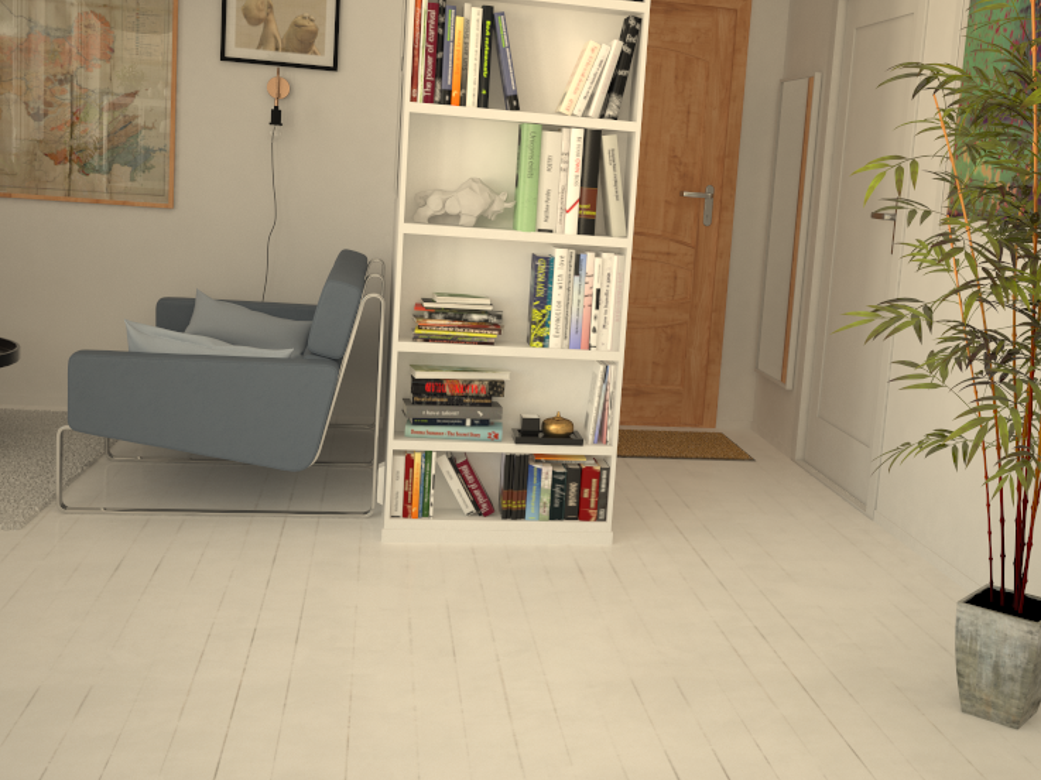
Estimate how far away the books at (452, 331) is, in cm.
391.2
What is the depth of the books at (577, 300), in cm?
396.7
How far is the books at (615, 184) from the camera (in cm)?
396.8
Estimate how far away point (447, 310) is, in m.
3.90
